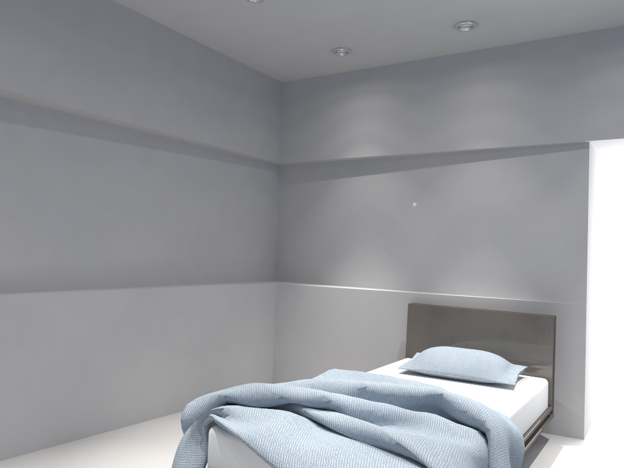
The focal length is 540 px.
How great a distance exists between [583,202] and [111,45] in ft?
10.8

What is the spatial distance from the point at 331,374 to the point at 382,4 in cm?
228

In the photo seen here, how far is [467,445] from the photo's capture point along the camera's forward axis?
2090mm

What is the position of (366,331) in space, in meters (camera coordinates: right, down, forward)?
(0.44, 0.79, 4.34)

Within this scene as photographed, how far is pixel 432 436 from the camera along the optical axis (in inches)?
86.4

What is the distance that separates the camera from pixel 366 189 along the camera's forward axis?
181 inches

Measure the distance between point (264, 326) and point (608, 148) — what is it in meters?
2.99

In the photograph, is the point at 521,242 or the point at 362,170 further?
the point at 362,170

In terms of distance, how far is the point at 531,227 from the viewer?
3846 millimetres

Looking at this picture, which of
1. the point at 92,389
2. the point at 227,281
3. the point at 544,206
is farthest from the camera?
the point at 227,281

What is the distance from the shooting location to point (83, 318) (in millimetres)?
3311

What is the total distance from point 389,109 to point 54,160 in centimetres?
254

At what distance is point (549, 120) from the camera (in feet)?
12.4

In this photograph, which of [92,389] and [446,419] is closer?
[446,419]

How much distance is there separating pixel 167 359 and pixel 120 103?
1775 millimetres

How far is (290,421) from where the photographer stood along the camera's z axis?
2194 millimetres

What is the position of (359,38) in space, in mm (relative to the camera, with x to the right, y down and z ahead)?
(343, -1420, 3928)

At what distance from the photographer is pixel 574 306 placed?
12.0ft

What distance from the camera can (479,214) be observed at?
4.06 m

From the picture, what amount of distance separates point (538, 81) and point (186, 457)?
331 cm

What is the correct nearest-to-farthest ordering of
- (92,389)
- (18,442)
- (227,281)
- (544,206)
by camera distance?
(18,442)
(92,389)
(544,206)
(227,281)

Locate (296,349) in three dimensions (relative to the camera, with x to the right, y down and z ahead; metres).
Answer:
(-0.13, 0.99, 4.62)

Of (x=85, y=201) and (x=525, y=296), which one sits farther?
(x=525, y=296)
